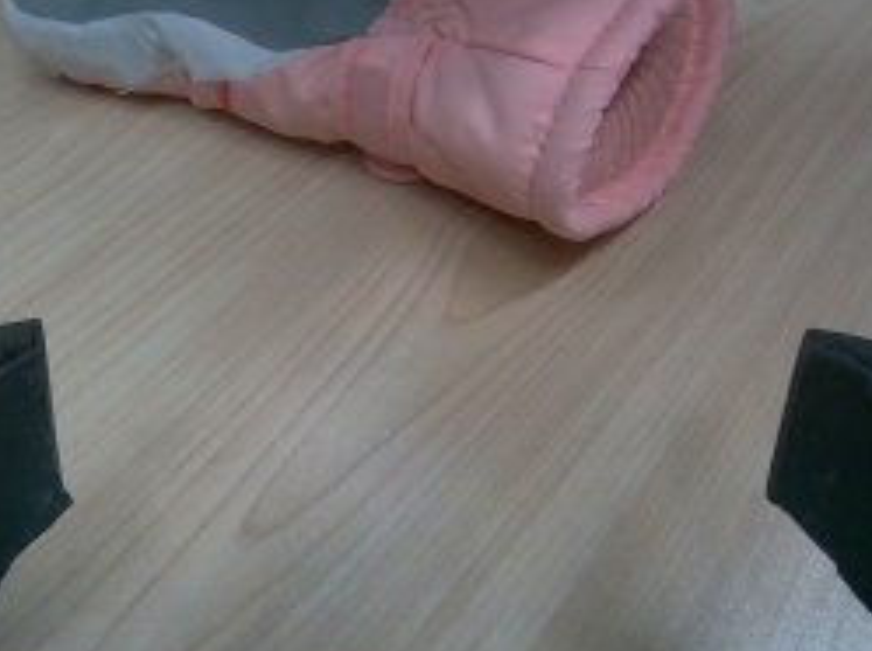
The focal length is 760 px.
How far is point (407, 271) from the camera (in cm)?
16.7
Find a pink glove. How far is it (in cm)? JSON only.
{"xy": [485, 47], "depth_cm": 15.6}
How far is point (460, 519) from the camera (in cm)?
12.8
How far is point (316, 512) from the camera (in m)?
0.131
